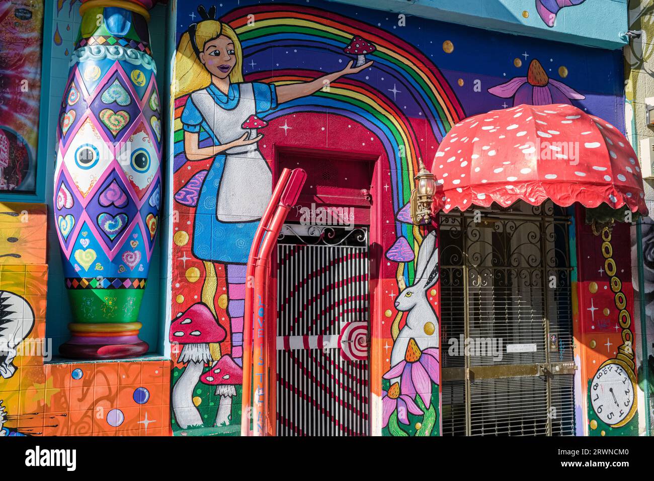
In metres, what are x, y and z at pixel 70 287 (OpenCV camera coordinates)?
(-2.38, 0.44, 5.52)

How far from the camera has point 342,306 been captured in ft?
21.0

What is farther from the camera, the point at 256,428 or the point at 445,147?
the point at 445,147

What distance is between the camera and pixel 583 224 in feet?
24.1

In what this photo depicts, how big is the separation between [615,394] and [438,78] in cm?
439

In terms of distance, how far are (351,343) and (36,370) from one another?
303 cm

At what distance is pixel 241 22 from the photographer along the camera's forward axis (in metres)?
6.09

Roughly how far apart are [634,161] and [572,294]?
190cm

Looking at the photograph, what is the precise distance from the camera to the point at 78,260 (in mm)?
5480

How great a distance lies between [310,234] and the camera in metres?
6.34

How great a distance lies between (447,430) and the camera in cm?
675

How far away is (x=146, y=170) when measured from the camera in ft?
18.8

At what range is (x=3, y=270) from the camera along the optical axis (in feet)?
16.6

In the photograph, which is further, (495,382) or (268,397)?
(495,382)

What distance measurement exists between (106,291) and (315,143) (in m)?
2.54

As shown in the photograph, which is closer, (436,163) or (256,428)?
(256,428)

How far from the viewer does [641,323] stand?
7520mm

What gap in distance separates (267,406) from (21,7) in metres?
4.55

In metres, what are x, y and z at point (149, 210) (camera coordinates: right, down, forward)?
(-1.71, -0.29, 5.75)

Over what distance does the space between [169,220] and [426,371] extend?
10.3 ft
